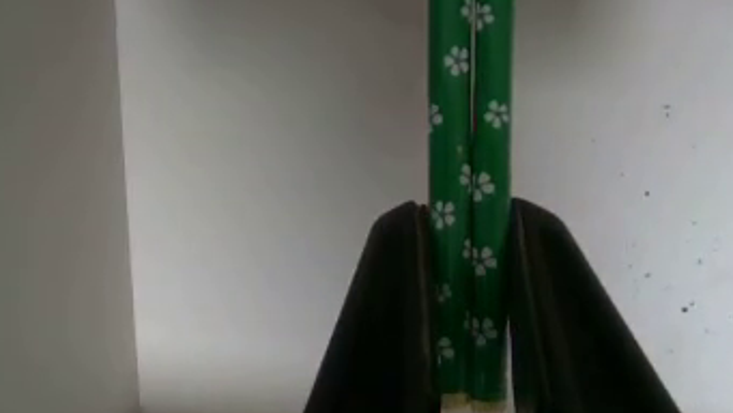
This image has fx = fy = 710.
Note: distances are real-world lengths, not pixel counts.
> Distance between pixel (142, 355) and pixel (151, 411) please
20mm.
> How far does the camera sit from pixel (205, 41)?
177mm.
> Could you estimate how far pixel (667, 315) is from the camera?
194mm.
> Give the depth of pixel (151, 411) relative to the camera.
218mm.
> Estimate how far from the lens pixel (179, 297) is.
204mm.
